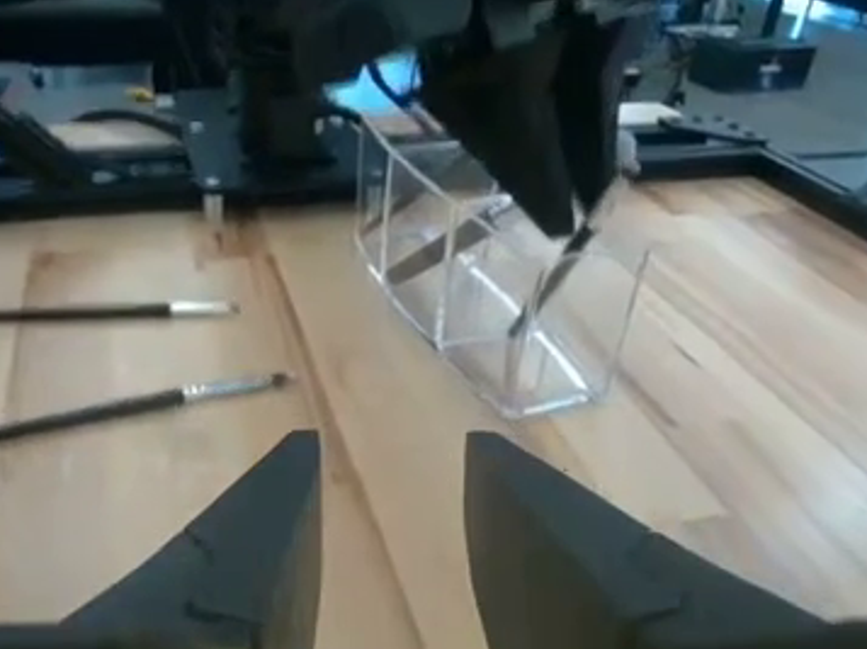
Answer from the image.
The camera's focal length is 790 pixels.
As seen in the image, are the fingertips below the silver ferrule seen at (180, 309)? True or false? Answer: True
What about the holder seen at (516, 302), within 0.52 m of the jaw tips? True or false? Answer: True
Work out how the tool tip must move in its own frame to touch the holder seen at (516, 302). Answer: Right by 0.092 m, down by 0.079 m, forward by 0.305 m
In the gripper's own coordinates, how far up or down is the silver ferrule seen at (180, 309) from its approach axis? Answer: Down by 0.075 m
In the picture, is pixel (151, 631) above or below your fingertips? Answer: Below
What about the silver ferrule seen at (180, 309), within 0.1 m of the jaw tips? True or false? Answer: False
